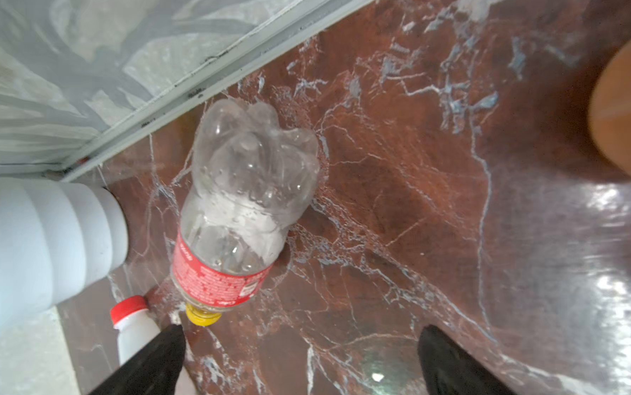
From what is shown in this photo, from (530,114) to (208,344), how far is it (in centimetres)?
27.2

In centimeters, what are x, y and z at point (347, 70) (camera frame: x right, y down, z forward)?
(1.8, -6.6, 13.5)

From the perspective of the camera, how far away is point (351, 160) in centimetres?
14.1

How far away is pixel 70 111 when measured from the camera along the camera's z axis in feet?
0.805

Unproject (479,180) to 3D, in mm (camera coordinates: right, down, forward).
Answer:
(77, -8, 118)

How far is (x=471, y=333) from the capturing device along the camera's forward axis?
12.8 centimetres

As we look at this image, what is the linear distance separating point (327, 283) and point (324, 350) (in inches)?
1.85

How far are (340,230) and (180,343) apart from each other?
0.097 metres

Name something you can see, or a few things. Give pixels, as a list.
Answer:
- clear red-label bottle [239, 206]

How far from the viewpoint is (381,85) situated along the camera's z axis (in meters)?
0.130

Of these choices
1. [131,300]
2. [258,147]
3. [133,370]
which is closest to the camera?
[133,370]

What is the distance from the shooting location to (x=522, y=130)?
0.110m

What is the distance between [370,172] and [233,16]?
6.34 inches

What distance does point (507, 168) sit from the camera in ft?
0.374

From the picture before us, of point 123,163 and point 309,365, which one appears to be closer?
point 309,365

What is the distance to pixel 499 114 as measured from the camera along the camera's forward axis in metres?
0.113

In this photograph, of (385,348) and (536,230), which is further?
(385,348)

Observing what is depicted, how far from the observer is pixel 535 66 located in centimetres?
10.6
